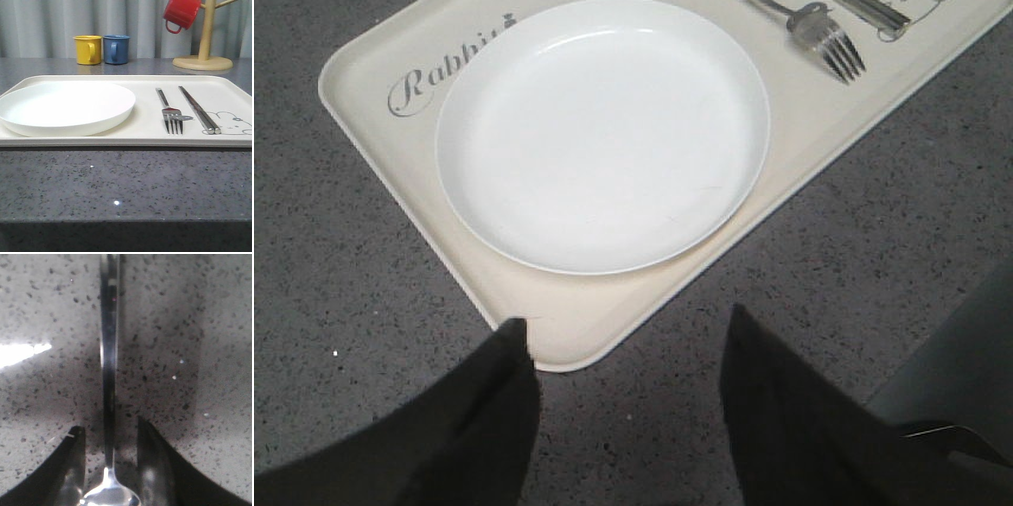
Please tell me the depth of the tabletop seen at (x=21, y=412) as seen from the camera. -> 12.1 cm.
Looking at this photo, what's the depth of the spot at pixel (x=81, y=477)? -> 9.9 cm.
How far away from the viewer does the spot at pixel (x=41, y=302) sit? -> 10.6 cm.
Looking at this photo, is the spot at pixel (x=121, y=449) or the spot at pixel (x=206, y=281) farther from where the picture was taken? -> The spot at pixel (x=121, y=449).
How far back is the spot at pixel (x=139, y=405) relative to the spot at pixel (x=28, y=314), as seen by the camera? -> 2.4 cm.
distance from the spot at pixel (x=28, y=314) to the tabletop seen at (x=21, y=412)? -> 4.6 cm.
What depth would a depth sensor at the camera report for the spot at pixel (x=109, y=477)? -> 13.2 cm.
